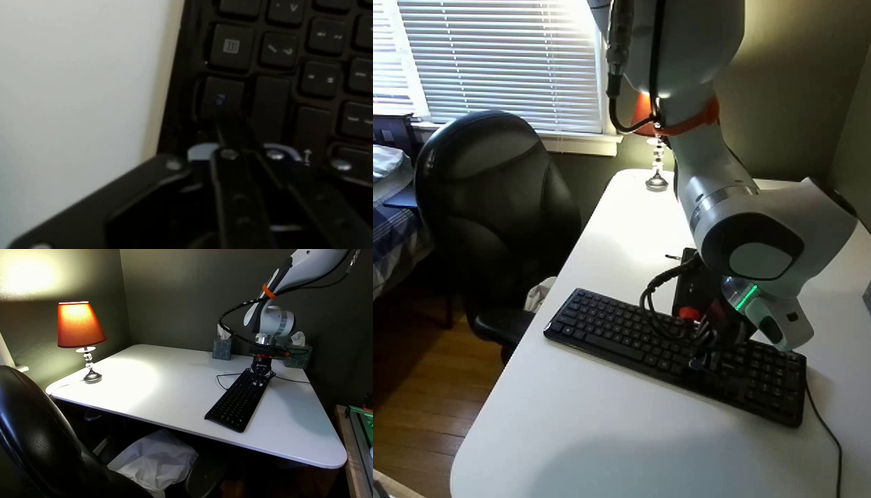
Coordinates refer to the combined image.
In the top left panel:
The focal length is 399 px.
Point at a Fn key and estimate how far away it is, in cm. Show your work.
Location: (220, 97)
Edge pixels: (201, 96), (241, 103)
Apparent size = sqrt((241 - 201)^2 + (103 - 96)^2) = 41 px
Physical size ≈ 1.7 cm
Depth = focal length * physical size / apparent size = 399 * 1.7 / 41 = 16.5 cm
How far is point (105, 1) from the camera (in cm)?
19.0
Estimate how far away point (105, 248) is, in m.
0.089
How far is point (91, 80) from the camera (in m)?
0.189
